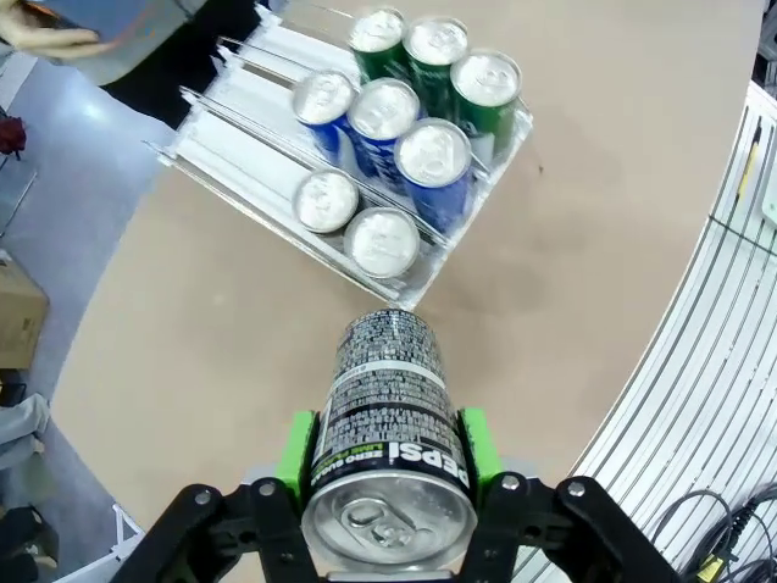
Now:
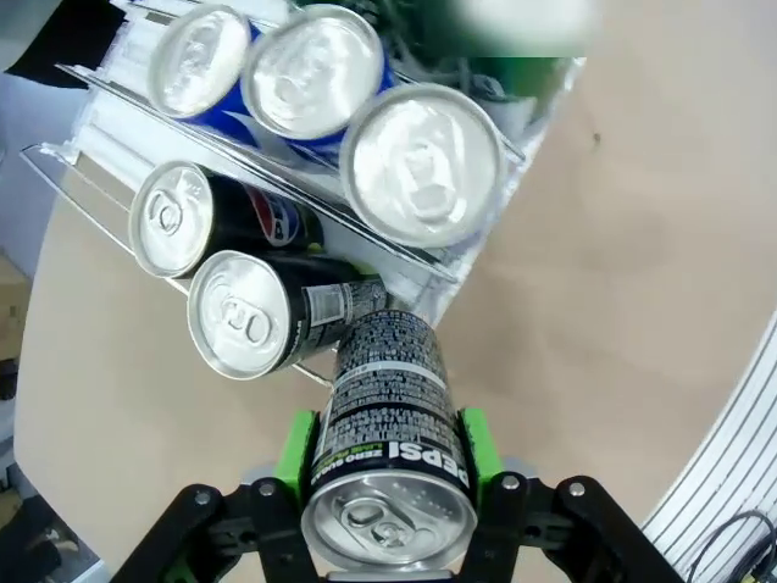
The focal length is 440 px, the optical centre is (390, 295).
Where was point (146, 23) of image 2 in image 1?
[243, 72]
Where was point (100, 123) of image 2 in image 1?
[197, 137]
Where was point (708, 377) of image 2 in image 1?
[627, 331]
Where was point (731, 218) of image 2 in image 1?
[638, 222]
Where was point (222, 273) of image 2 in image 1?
[328, 201]
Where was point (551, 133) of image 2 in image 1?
[512, 167]
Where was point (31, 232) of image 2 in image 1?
[54, 251]
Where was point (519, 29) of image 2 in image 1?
[481, 96]
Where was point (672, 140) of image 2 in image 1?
[594, 172]
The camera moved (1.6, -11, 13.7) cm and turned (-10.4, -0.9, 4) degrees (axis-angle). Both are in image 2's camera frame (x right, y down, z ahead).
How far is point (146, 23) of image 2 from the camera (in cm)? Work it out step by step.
Match in image 1: (243, 72)
Lens distortion: too large to triangulate
Estimated depth ~ 29.7 cm
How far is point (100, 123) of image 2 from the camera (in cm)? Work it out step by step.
Match in image 1: (197, 137)
Lens distortion: too large to triangulate
Estimated depth ~ 31.4 cm
